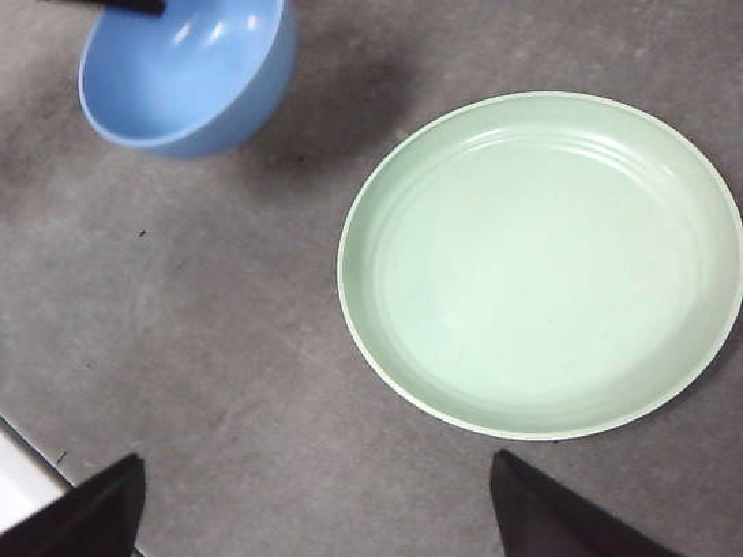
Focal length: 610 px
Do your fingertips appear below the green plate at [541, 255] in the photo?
Yes.
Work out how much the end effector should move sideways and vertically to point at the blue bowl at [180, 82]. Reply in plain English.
Jog 92 millimetres to the left and 74 millimetres up.
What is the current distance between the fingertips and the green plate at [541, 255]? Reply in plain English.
Approximately 257 millimetres.
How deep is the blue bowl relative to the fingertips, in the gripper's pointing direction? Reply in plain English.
Estimated 340 millimetres.
